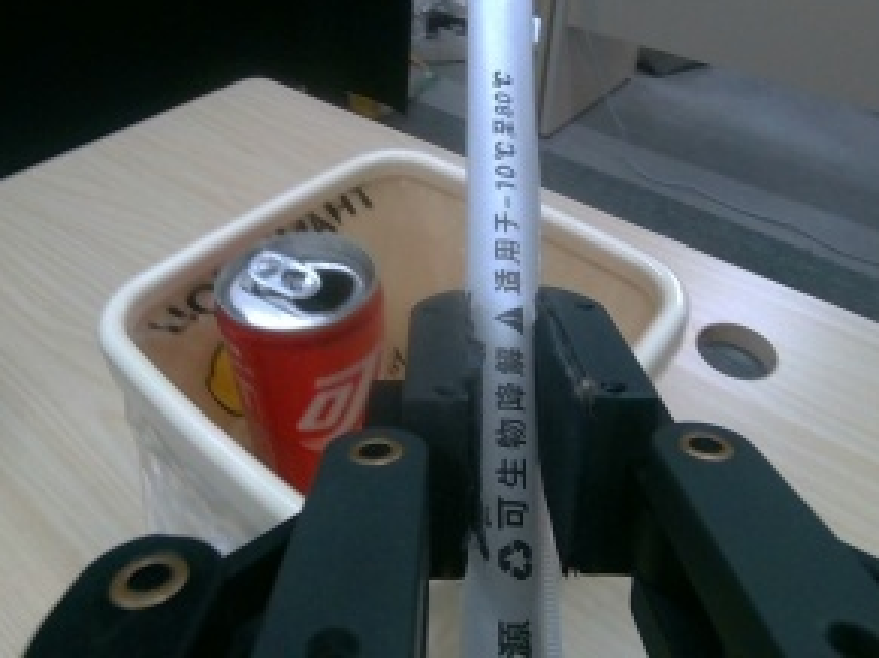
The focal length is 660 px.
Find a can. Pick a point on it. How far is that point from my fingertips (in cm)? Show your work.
Where the fingertips would meet: pixel (491, 333), depth ≈ 11.2 cm
Can: pixel (303, 366), depth ≈ 21.1 cm
Forward = object depth - fingertip depth = 21.1 - 11.2 = 9.9 cm
Right of the fingertips ≈ -5.3 cm
Down from the fingertips ≈ 1.6 cm
Distance = √(forward² + right² + down²) = √(9.9² + (-5.3)² + 1.6²) = 11.3 cm
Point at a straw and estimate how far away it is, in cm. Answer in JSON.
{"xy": [505, 236], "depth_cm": 10.9}
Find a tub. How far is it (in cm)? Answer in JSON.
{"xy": [170, 445], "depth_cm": 20.1}
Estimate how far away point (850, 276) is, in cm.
147.3
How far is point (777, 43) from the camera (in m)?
1.41
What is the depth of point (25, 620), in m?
0.29
